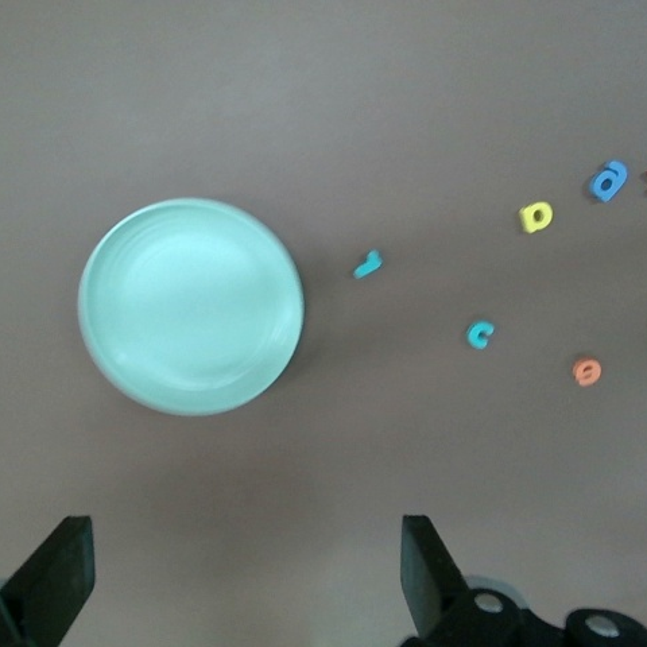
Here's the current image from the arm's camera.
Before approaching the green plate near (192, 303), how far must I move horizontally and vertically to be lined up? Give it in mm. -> left 73 millimeters, up 57 millimeters
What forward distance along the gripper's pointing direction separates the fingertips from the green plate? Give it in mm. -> 326 millimeters
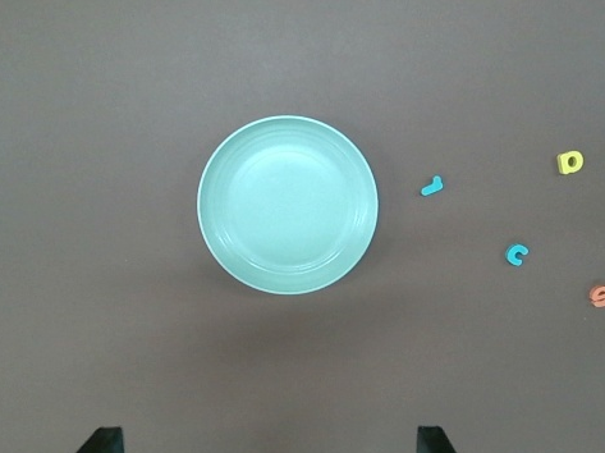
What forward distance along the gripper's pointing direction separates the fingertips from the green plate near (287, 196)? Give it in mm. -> 404 millimeters
